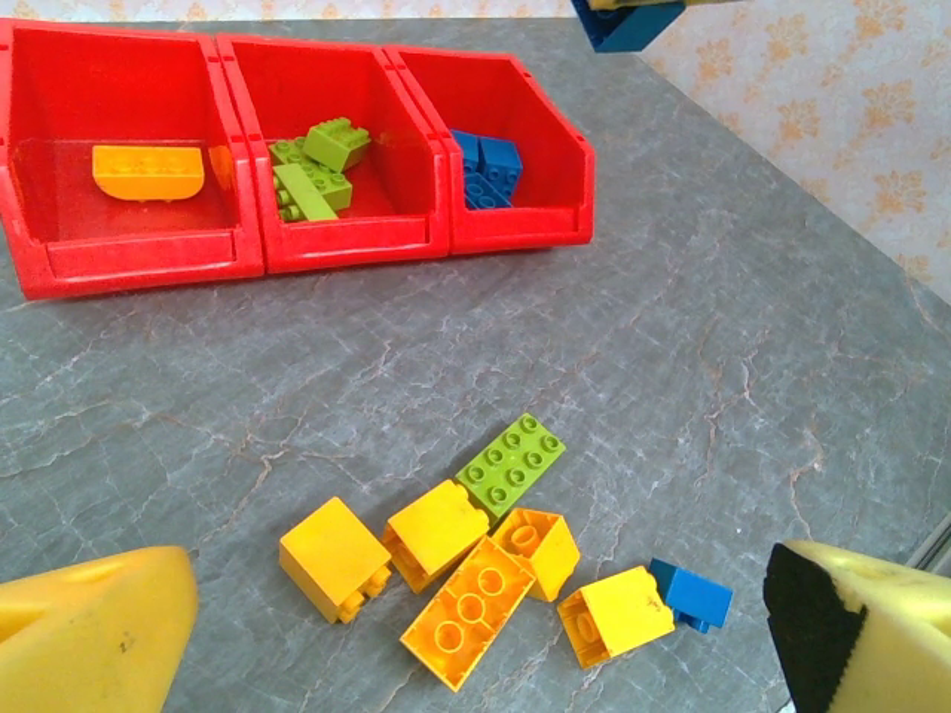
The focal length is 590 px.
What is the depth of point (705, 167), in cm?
63.6
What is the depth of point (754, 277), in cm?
52.6
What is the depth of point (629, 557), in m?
0.323
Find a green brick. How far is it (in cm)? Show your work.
Position in the image: (507, 468)
Endpoints: (489, 444), (530, 485)
Size in the image = sqrt((530 - 489)^2 + (485 - 444)^2) = 58 px
True size: about 3.1 cm
Distance from the camera = focal length * true size / size in the image = 590 * 3.1 / 58 = 31.5 cm
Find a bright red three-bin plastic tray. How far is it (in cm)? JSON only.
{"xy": [80, 88], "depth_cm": 38.1}
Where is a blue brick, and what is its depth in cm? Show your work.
Position in the image: (699, 600)
Endpoints: (658, 585), (726, 615)
Size in the image = sqrt((726 - 658)^2 + (615 - 585)^2) = 74 px
True size: about 3.4 cm
Distance from the camera = focal length * true size / size in the image = 590 * 3.4 / 74 = 27.1 cm
